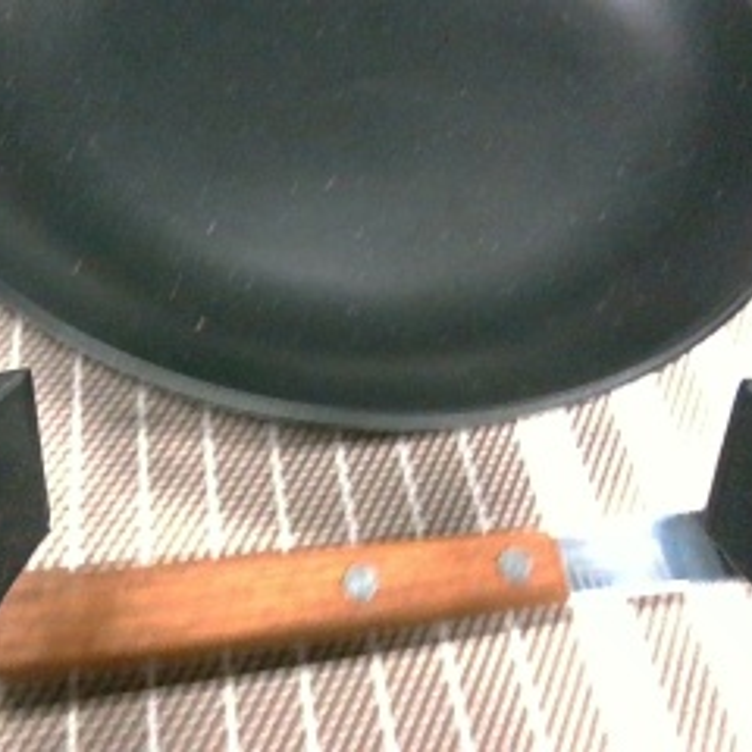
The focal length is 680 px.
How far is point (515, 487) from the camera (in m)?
0.14
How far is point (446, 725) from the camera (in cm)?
11.4
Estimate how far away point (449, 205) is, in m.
0.17
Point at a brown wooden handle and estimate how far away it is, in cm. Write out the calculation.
Location: (79, 618)
Opposite edges: (263, 555), (271, 646)
Size in pixels = √((271 - 263)² + (646 - 555)²) = 91 px
Real size ≈ 1.4 cm
Distance from the camera = focal length × real size / size in pixels = 680 × 1.4 / 91 = 10.5 cm
